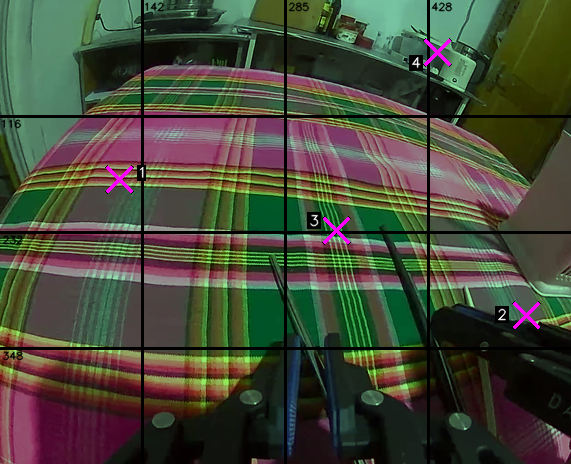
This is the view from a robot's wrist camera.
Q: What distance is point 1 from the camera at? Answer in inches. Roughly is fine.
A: 7
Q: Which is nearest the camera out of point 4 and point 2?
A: point 2
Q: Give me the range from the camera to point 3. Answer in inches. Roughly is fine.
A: 7
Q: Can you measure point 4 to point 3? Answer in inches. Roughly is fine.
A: 58
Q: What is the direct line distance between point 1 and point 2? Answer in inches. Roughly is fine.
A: 13
